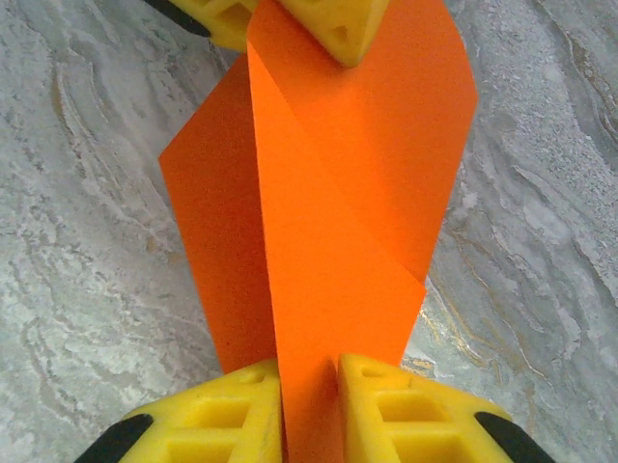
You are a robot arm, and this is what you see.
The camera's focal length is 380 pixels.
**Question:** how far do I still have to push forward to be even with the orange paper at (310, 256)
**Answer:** 9 millimeters in the pointing direction.

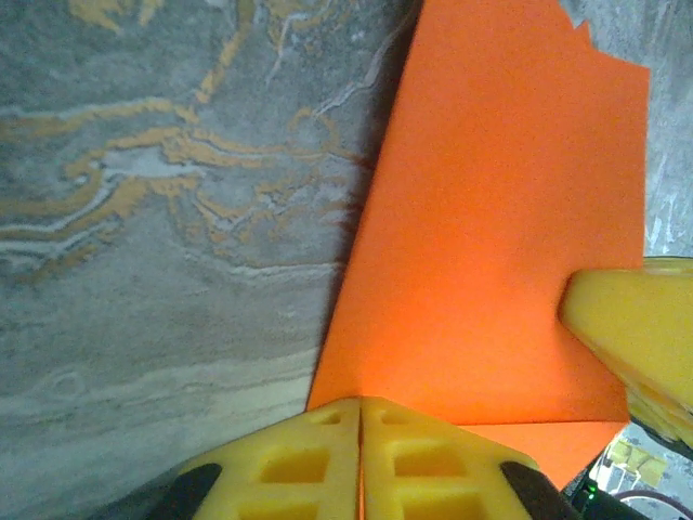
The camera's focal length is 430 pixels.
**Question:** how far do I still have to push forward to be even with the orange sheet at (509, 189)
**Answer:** 27 millimeters in the pointing direction.

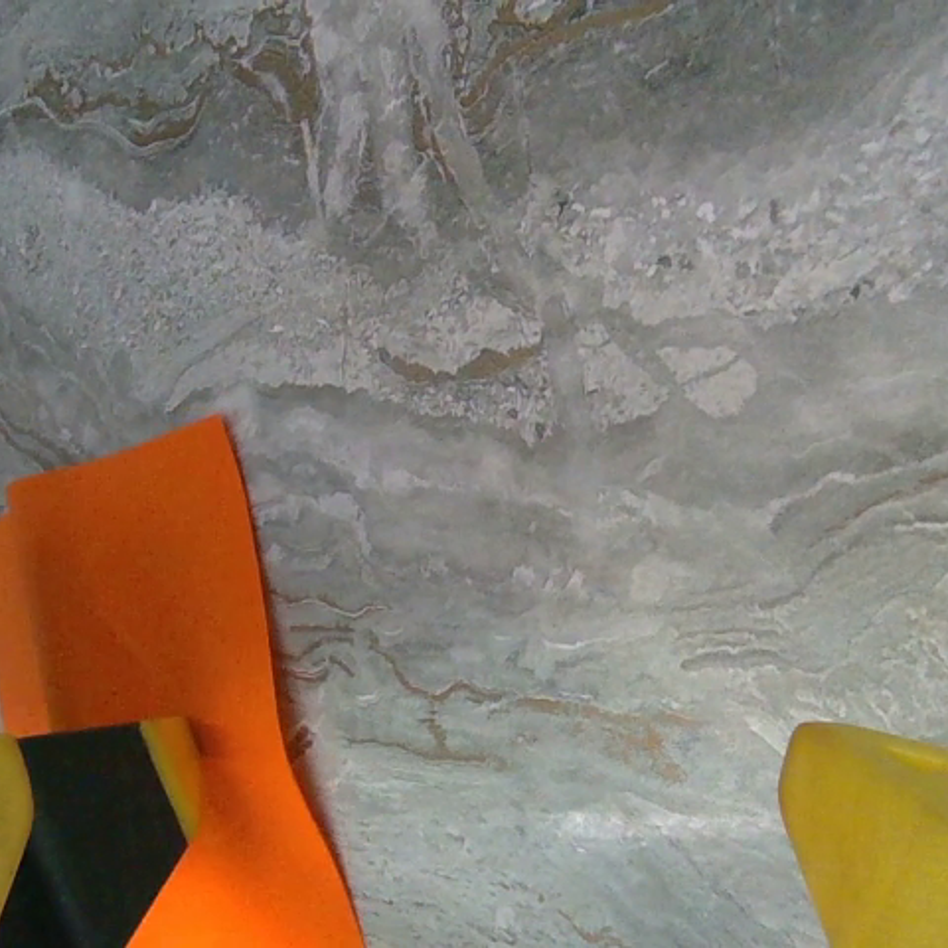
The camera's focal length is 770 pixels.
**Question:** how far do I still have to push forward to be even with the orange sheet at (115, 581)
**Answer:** 144 millimeters in the pointing direction.

